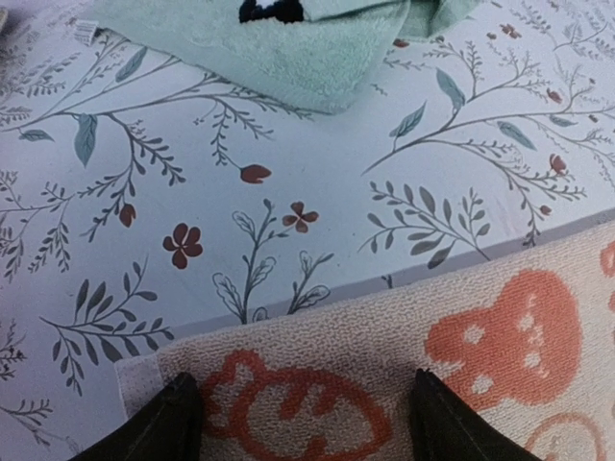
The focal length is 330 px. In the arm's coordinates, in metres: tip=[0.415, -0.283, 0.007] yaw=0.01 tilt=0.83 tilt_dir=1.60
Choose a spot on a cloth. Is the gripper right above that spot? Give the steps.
Cloth: pixel (312, 384)
Going straight down, the gripper lands at: (305, 391)
Offset right in the picture ≈ 0.002 m
Offset up in the picture ≈ 0.002 m
Picture right, in the arm's axes = (cos(yaw), sin(yaw)) = (cos(0.01), sin(0.01)) = (1.000, 0.010)
Picture up, in the arm's axes = (-sin(yaw), cos(yaw)) = (-0.010, 1.000)
Move = offset right * picture right + offset up * picture up = 0.002 * (1.000, 0.010) + 0.002 * (-0.010, 1.000) = (0.002, 0.002) m
Goal = tip + move = (0.415, -0.283) + (0.002, 0.002) = (0.417, -0.281) m
Distance to move = sqrt(0.002^2 + 0.002^2) = 0.003 m
Lined up (within 0.02 m)? 0.003 < 0.02, so yes
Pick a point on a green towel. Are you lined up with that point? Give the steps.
Green towel: pixel (312, 64)
Going straight down, the gripper lands at: (305, 391)
Offset right in the picture ≈ 0.004 m
Offset up in the picture ≈ 0.134 m
Picture right, in the arm's axes = (cos(yaw), sin(yaw)) = (cos(0.01), sin(0.01)) = (1.000, 0.010)
Picture up, in the arm's axes = (-sin(yaw), cos(yaw)) = (-0.010, 1.000)
Move = offset right * picture right + offset up * picture up = 0.004 * (1.000, 0.010) + 0.134 * (-0.010, 1.000) = (0.003, 0.134) m
Goal = tip + move = (0.415, -0.283) + (0.003, 0.134) = (0.418, -0.149) m
Distance to move = sqrt(0.003^2 + 0.134^2) = 0.134 m
Lined up (within 0.02 m)? 0.134 >= 0.02, so no
